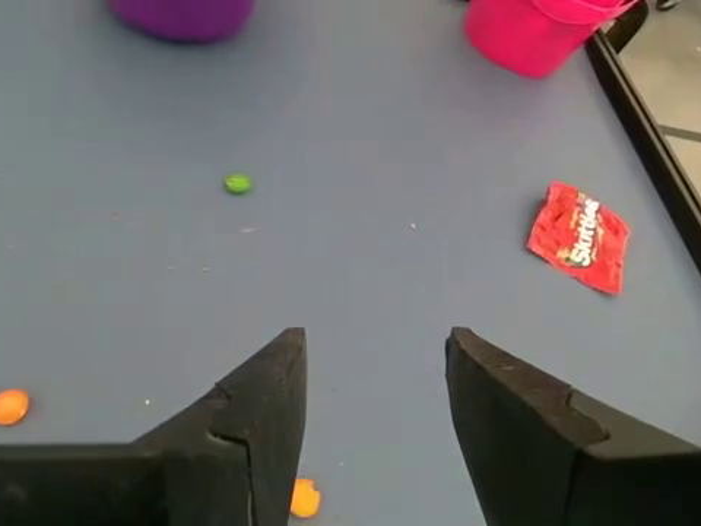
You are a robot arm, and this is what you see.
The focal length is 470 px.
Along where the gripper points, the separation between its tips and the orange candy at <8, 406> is 6.9 cm.
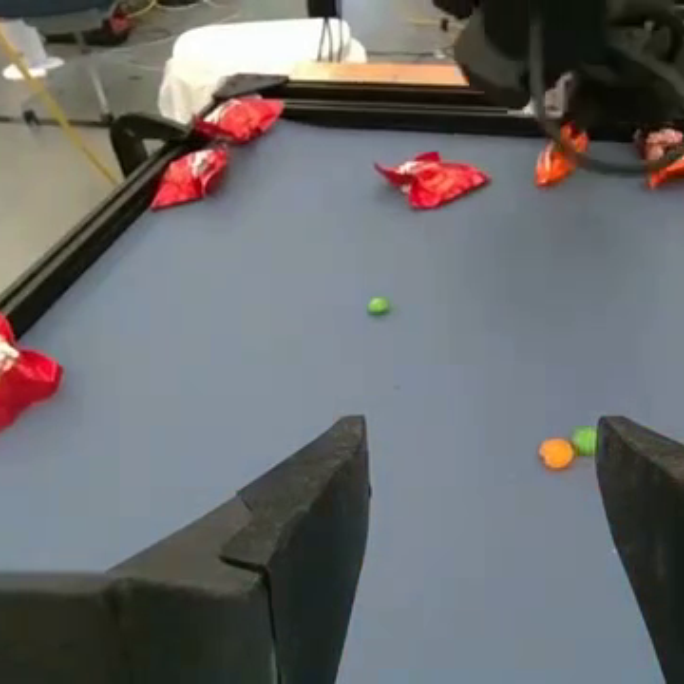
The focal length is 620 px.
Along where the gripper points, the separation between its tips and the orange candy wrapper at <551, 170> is 42.6 cm.
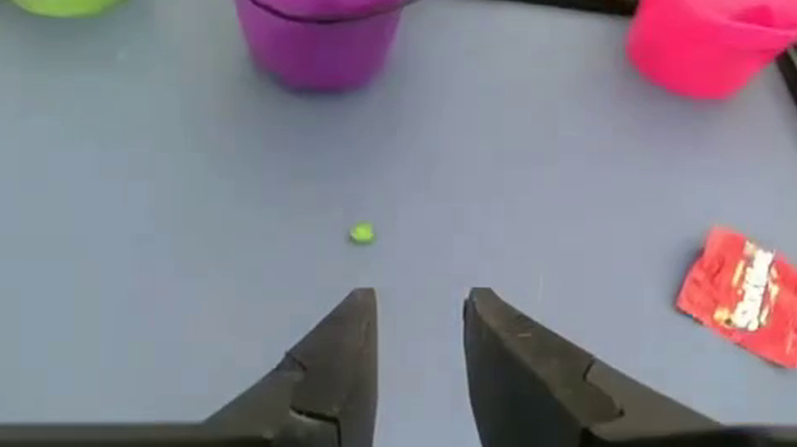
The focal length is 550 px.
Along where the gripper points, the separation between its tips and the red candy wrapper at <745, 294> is 21.2 cm.
